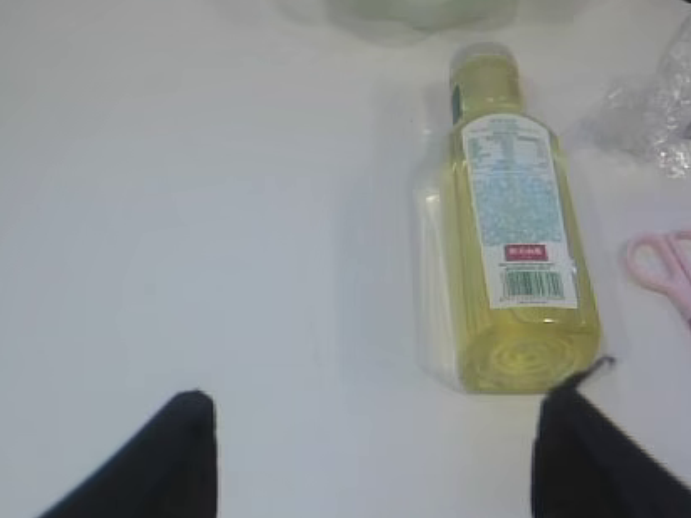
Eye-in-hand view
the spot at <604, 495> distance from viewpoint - 3.5 inches
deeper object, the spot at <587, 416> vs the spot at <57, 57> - The spot at <57, 57>
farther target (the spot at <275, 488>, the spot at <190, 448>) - The spot at <275, 488>
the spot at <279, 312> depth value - 16.5 inches
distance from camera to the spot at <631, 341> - 16.1 inches
